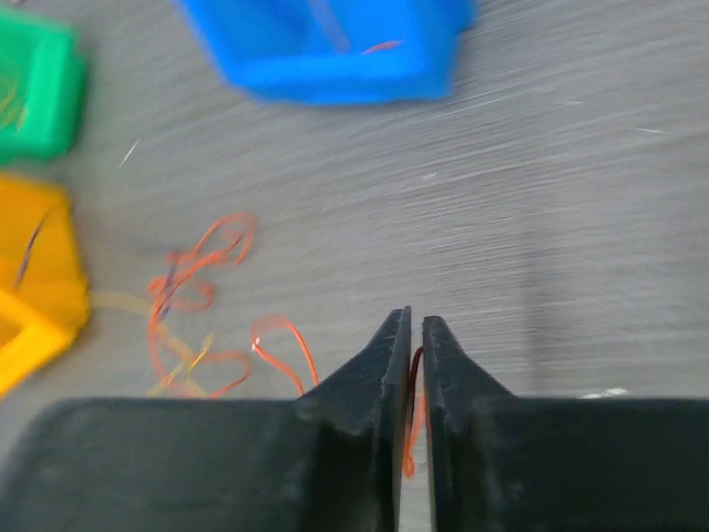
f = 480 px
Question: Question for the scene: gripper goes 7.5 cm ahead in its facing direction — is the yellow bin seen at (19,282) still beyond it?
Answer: yes

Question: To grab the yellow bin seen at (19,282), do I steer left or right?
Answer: Left, as far as I can tell.

